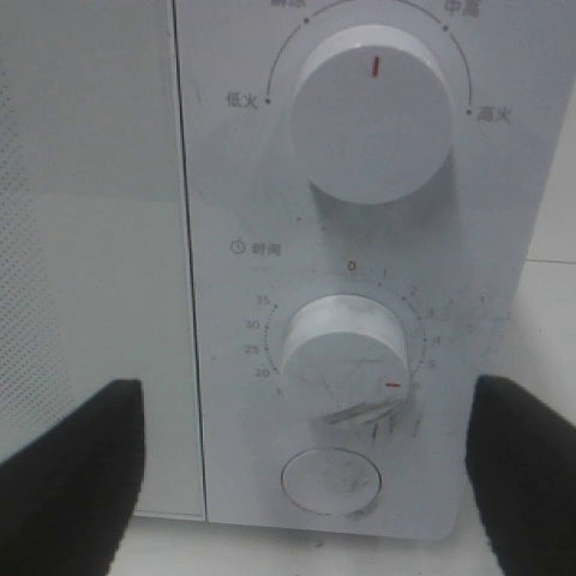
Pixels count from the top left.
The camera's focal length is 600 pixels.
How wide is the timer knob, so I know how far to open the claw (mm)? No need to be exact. Around 36 millimetres
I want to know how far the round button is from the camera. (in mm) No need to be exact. Around 218 millimetres
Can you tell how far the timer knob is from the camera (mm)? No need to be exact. Around 166 millimetres
